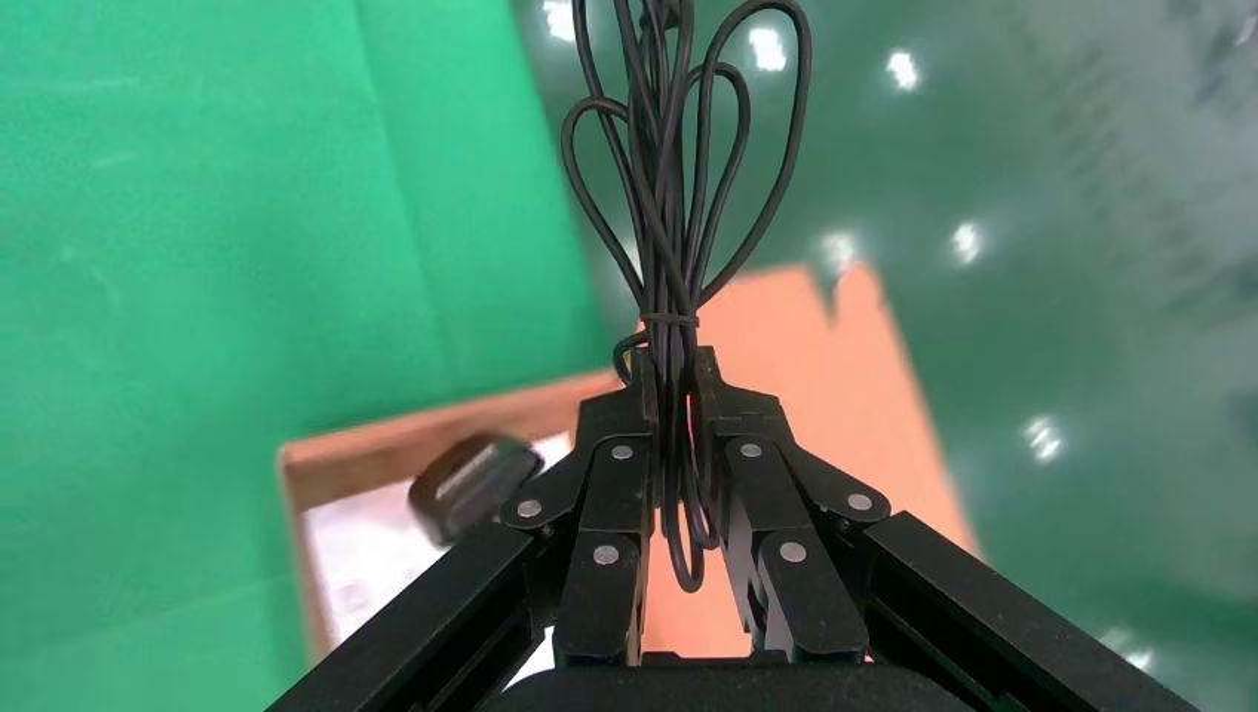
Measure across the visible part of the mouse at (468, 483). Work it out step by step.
Physical span ≈ 6.4 cm
Endpoints: (419, 521), (525, 441)
Apparent span = √((525 - 419)² + (521 - 441)²) = 133 px
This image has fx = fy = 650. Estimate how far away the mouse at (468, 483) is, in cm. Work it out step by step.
Depth = focal length × physical span / apparent span = 650 × 6.4 / 133 = 31.3 cm
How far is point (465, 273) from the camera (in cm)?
39.6
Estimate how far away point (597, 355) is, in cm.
41.7
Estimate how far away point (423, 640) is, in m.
0.077
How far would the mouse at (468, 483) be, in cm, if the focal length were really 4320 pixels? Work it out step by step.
Depth = focal length × physical span / apparent span = 4320 × 6.4 / 133 = 207.9 cm
